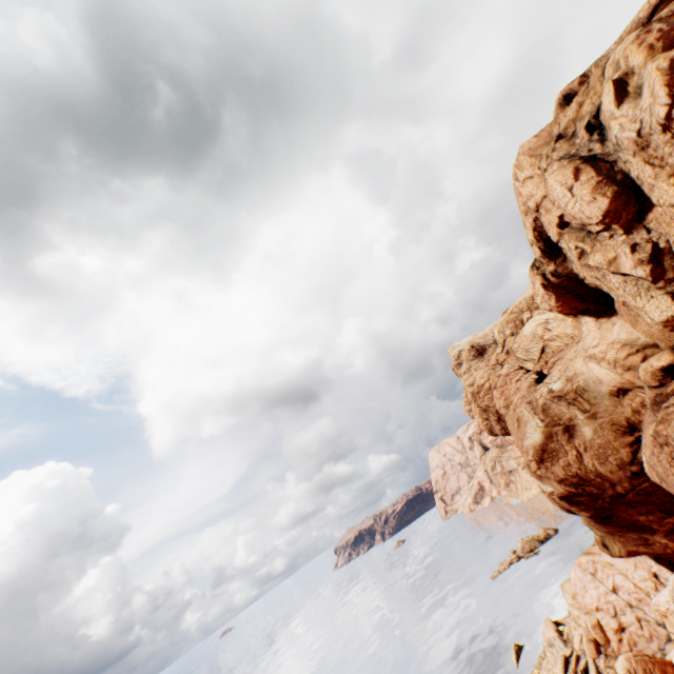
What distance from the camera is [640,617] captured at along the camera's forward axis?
29.8 metres

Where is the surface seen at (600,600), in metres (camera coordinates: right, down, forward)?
(25.05, 25.05, 32.00)

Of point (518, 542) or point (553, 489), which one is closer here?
point (553, 489)

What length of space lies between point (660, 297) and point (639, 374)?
469cm

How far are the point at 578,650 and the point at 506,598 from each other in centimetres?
3267

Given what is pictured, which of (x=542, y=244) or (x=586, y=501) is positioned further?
(x=586, y=501)

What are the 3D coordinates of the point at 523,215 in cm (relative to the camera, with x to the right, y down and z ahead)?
(1136, -739, 2048)

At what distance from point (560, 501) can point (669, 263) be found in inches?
797

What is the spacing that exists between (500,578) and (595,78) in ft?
273

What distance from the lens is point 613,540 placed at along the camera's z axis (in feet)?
85.8

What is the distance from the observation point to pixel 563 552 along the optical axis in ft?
204

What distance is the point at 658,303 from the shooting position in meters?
13.7

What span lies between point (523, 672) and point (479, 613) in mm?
21238

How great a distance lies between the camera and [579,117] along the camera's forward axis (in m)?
17.1

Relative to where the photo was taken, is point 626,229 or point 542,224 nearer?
point 626,229

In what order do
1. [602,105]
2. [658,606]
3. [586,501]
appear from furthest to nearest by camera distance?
1. [658,606]
2. [586,501]
3. [602,105]

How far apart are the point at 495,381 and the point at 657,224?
56.0m

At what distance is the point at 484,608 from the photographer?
2446 inches

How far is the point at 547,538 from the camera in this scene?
70625 mm

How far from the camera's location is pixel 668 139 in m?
12.0

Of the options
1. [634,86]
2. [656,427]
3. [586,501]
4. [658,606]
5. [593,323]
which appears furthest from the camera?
[658,606]

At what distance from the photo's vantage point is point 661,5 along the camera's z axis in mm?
17031

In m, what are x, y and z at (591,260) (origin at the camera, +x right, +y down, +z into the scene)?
(11.37, -3.41, 15.06)
